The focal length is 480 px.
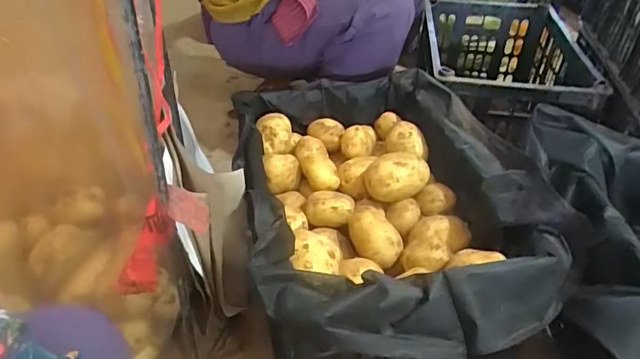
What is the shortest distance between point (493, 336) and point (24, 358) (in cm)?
44.4

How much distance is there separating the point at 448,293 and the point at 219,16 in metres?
0.74

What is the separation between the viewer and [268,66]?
1014mm

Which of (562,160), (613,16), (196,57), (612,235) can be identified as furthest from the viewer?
(196,57)

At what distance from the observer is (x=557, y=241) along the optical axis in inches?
23.09

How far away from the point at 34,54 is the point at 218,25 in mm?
388

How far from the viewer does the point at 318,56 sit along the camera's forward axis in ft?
2.97

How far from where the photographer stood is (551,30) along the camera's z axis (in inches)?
47.51

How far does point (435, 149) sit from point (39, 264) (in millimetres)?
724

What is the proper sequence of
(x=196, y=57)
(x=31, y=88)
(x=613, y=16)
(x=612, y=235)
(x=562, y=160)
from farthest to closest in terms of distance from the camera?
(x=196, y=57), (x=613, y=16), (x=31, y=88), (x=562, y=160), (x=612, y=235)

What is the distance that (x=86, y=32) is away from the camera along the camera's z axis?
1.850ft

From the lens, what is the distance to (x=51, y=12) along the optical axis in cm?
58.8

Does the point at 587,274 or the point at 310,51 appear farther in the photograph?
the point at 310,51

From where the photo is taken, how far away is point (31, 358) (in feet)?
0.85

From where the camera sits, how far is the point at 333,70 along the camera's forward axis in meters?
0.95

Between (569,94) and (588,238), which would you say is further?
(569,94)

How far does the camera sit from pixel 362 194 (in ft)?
2.54

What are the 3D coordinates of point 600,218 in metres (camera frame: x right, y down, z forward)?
(0.366, 0.050, 0.633)

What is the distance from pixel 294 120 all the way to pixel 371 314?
429mm

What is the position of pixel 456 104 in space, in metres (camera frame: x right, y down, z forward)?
(0.239, -0.131, 0.843)

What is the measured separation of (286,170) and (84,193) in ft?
0.99

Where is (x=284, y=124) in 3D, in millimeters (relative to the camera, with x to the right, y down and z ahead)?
(-61, -94, 818)

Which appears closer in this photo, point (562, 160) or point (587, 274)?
point (587, 274)
